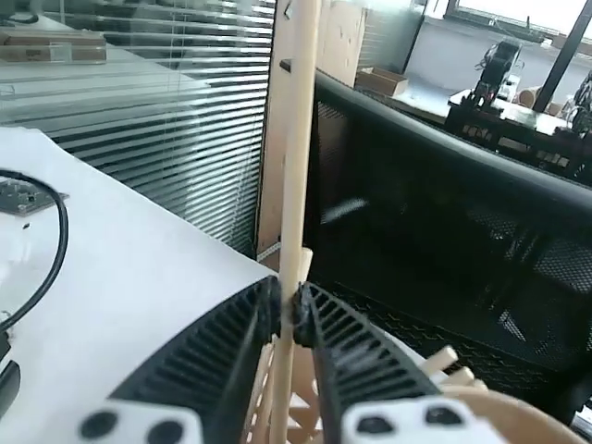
Can you tell how far the surface at (531, 79) is from the camera?
1: 1224 mm
2: 1986 mm
2: 1986 mm
Depth of the surface at (41, 196) from the viewer?
1: 467 mm
2: 232 mm
3: 115 mm
1: 467 mm
How long would a straight line from the surface at (400, 97) to the surface at (41, 196) be?
1: 328 mm
2: 1434 mm
3: 3000 mm
4: 685 mm
2: 1434 mm
how much deeper in the frame is the surface at (42, 197) than the surface at (112, 314)
1: 59 mm
2: 31 mm
3: 112 mm
3: 112 mm
Depth reading at the surface at (478, 15)?
1: 3595 mm
2: 1156 mm
3: 6340 mm
4: 2039 mm
4: 2039 mm
